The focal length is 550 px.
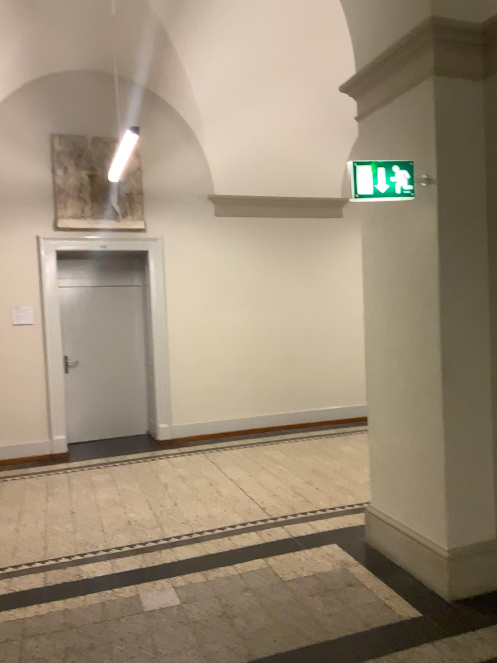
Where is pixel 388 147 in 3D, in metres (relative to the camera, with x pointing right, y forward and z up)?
(0.85, 3.30, 1.06)

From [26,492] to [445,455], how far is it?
3553 mm

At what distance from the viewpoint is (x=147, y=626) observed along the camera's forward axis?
272 centimetres

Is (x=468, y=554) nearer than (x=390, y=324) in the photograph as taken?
Yes

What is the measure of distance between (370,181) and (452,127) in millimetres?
548

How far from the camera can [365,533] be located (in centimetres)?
381

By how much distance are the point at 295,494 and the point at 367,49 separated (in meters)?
3.33

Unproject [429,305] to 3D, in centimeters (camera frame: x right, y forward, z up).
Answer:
(101, 304, 10)

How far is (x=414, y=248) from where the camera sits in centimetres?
311

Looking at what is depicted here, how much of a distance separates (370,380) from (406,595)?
4.20 ft

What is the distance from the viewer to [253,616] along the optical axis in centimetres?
280

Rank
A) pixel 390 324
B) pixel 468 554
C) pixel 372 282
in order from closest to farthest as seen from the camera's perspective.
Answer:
pixel 468 554, pixel 390 324, pixel 372 282

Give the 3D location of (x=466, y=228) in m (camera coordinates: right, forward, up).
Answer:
(1.17, 2.94, 0.52)

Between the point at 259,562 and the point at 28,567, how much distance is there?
145 cm

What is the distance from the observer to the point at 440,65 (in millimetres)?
2895

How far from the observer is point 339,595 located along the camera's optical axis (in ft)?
9.78

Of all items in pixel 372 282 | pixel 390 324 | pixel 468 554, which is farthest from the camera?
pixel 372 282

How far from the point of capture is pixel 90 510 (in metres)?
4.30

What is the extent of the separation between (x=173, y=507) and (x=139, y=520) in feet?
1.05

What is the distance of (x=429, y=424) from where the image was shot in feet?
10.1

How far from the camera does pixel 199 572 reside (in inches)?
131
